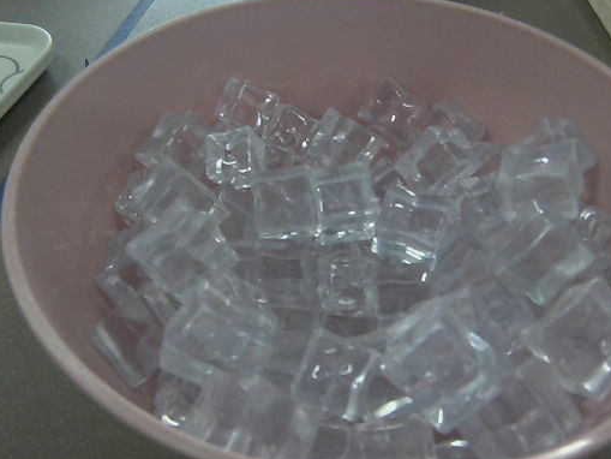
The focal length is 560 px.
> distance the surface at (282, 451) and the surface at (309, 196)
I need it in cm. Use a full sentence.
The direct distance between the surface at (282, 451) and the surface at (309, 196) works out to 9.0 cm.
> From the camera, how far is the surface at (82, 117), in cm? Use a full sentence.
Looking through the camera, the surface at (82, 117) is about 18.7 cm away.
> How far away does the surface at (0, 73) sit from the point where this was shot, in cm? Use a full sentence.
Looking through the camera, the surface at (0, 73) is about 36.4 cm away.
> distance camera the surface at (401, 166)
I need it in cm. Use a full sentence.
The range from the camera to the surface at (401, 166) is 20.7 cm.
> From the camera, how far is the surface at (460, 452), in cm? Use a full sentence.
The surface at (460, 452) has a depth from the camera of 14.7 cm.
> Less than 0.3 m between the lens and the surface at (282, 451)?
yes
